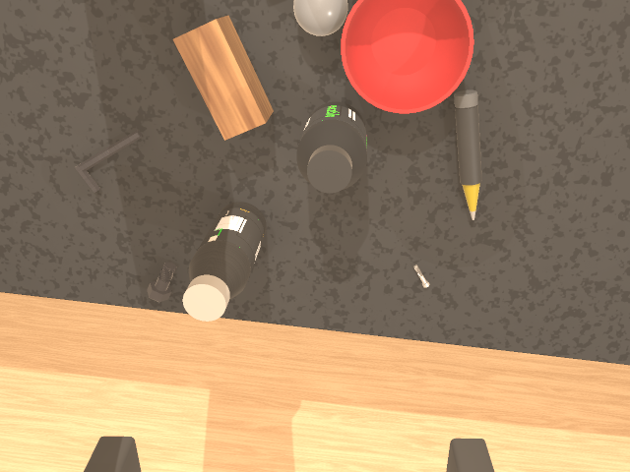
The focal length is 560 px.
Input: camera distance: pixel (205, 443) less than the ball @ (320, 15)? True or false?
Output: False.
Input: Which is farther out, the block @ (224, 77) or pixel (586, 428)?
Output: Of the block @ (224, 77) and pixel (586, 428), the more remote from the camera is pixel (586, 428).
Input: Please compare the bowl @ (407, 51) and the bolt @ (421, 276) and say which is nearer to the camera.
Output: For the bowl @ (407, 51) versus the bolt @ (421, 276), closer to the camera is the bowl.
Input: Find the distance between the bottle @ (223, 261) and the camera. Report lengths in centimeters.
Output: Measured from the camera, the bottle @ (223, 261) is 41.1cm away.
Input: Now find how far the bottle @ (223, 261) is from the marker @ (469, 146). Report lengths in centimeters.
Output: A straight line from the marker @ (469, 146) to the bottle @ (223, 261) would be 21.3cm long.
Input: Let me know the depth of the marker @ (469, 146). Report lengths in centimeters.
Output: In camera coordinates, the marker @ (469, 146) has a depth of 44.7cm.
